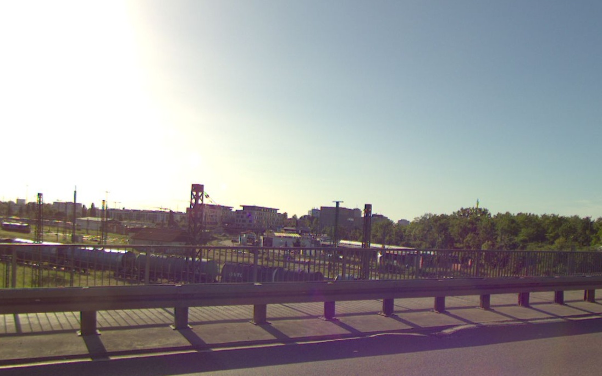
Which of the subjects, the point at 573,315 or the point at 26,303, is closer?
the point at 26,303

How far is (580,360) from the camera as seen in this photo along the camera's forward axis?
673cm

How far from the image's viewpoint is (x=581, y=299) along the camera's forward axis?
41.8ft

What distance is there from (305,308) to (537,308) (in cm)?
508

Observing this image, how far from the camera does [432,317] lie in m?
9.63

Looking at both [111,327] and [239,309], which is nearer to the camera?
[111,327]

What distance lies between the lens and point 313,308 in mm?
9537

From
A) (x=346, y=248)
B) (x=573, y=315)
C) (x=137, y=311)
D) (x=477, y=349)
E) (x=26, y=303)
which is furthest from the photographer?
(x=346, y=248)

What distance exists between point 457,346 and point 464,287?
340 cm

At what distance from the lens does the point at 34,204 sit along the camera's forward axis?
6150cm

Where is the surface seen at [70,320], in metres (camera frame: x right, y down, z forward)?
(-3.38, 1.86, 7.66)

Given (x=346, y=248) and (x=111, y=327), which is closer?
(x=111, y=327)

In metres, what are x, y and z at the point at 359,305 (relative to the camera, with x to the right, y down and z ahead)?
(1.10, 2.13, 10.08)

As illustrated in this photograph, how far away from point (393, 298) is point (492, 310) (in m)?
1.93

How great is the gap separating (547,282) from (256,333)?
24.9 feet

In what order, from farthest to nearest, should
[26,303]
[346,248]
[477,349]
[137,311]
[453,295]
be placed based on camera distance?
[346,248]
[453,295]
[137,311]
[477,349]
[26,303]

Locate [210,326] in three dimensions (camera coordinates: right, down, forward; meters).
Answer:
(-1.34, 1.96, 7.83)

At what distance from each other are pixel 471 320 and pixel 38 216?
61874 mm

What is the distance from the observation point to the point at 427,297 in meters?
11.6

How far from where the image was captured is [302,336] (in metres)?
7.75

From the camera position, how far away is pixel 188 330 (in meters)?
7.62

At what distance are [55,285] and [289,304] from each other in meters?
4.31

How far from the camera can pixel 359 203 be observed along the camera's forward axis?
36.7 meters
